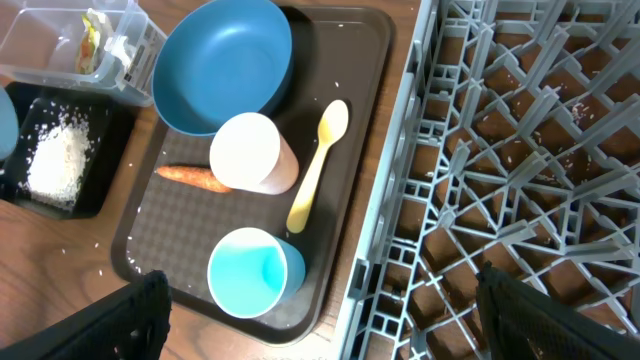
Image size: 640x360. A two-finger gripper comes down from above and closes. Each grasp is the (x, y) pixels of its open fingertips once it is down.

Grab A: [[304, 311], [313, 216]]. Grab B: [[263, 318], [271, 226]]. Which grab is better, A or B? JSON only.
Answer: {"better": "B", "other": "slips"}

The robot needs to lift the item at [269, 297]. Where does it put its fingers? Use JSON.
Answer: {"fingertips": [[271, 226], [273, 317]]}

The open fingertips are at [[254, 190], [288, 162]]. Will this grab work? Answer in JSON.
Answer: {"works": false, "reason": "too_narrow"}

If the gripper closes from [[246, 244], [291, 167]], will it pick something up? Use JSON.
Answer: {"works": false, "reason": "finger_hits_object"}

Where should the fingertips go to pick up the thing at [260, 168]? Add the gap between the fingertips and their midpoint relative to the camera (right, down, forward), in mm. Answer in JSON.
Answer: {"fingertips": [[235, 194], [281, 123]], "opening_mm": 90, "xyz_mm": [-62, -20, 345]}

